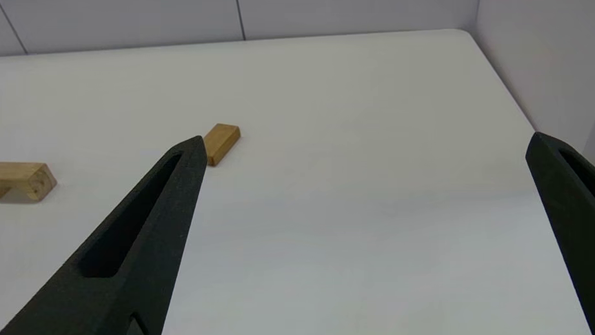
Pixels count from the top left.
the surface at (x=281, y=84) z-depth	23 in.
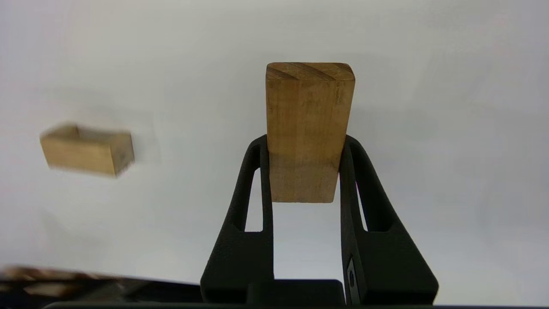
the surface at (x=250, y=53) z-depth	9 in.
